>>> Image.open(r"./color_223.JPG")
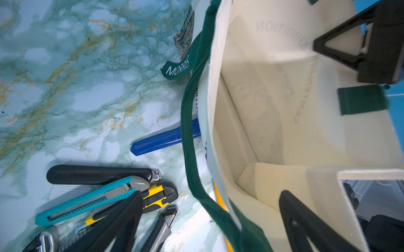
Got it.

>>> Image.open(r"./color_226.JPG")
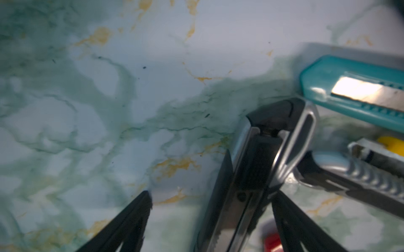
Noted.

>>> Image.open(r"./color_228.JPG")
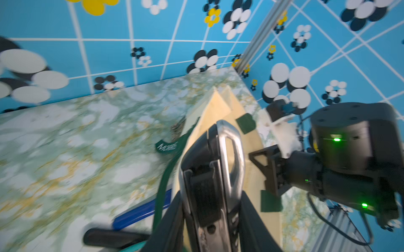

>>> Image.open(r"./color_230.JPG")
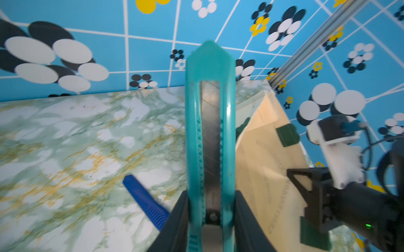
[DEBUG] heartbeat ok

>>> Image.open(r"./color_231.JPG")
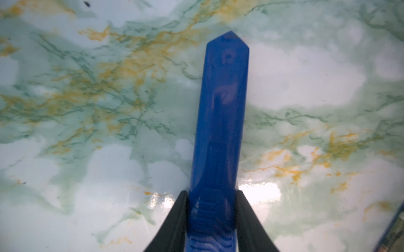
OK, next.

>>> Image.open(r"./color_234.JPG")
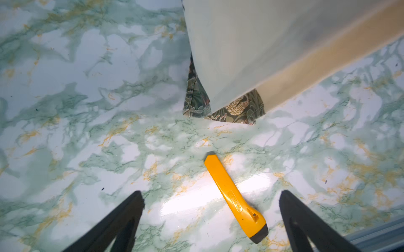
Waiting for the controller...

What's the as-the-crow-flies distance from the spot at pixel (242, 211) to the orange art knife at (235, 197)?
2.3 centimetres
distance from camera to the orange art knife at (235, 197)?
22.8 centimetres
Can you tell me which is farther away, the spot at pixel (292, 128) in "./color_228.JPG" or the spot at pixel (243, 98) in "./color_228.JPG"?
The spot at pixel (243, 98) in "./color_228.JPG"
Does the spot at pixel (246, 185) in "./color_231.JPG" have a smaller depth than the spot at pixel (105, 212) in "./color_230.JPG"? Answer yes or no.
Yes
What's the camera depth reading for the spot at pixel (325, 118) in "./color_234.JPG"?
27.0 centimetres
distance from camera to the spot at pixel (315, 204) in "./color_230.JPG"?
20.2 centimetres
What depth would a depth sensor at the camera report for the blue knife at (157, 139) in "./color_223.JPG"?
27.0 centimetres
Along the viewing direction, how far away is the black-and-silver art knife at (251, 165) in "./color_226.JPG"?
7.3 centimetres
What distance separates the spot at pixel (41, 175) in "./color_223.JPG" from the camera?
22.0 centimetres
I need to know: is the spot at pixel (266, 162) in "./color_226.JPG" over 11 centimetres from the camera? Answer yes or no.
No
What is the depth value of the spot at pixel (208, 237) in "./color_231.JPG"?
7.7 centimetres
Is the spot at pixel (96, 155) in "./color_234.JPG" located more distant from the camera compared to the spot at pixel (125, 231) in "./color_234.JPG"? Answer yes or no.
Yes
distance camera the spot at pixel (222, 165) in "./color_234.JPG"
23.6 centimetres
